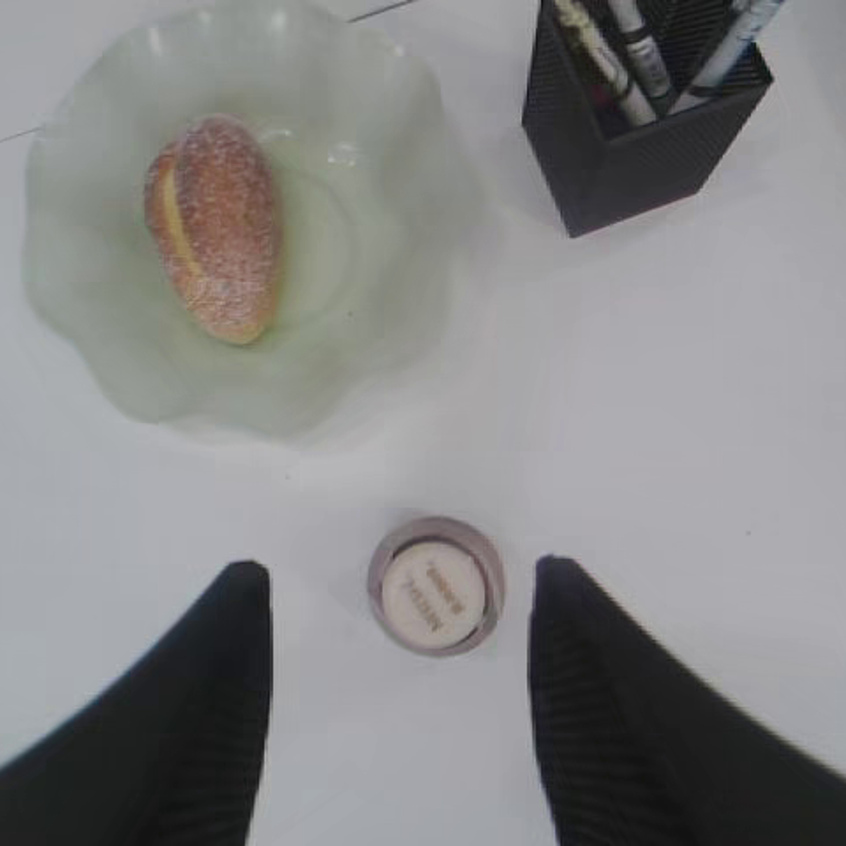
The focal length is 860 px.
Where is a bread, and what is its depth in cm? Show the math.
Location: (214, 221)
Edges: (182, 135), (264, 329)
Apparent size = √((264 − 182)² + (329 − 135)²) = 211 px
Real size ≈ 9.9 cm
Distance from the camera = focal length × real size ÷ apparent size = 860 × 9.9 ÷ 211 = 40.4 cm
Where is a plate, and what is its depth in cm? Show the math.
Location: (374, 175)
Edges: (26, 189), (462, 237)
Apparent size = √((462 − 26)² + (237 − 189)²) = 439 px
Real size ≈ 21.6 cm
Distance from the camera = focal length × real size ÷ apparent size = 860 × 21.6 ÷ 439 = 42.3 cm
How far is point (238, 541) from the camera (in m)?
0.434
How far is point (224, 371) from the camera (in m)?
0.443
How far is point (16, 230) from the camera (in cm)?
47.4
